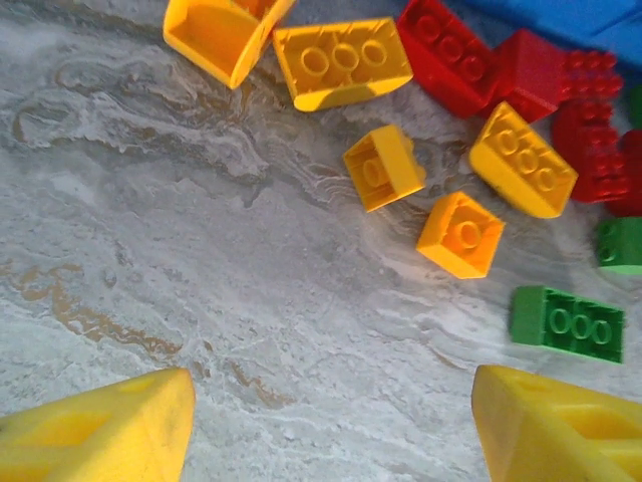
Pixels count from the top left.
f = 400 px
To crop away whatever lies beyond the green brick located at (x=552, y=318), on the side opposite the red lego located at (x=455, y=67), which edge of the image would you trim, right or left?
Right.
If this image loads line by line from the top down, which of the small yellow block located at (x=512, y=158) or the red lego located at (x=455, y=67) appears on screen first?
The red lego.
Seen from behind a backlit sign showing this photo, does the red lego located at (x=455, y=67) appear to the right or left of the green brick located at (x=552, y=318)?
Right.
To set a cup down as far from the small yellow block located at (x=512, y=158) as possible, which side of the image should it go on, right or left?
Left.
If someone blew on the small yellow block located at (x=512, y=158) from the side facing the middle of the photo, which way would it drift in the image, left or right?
Right.
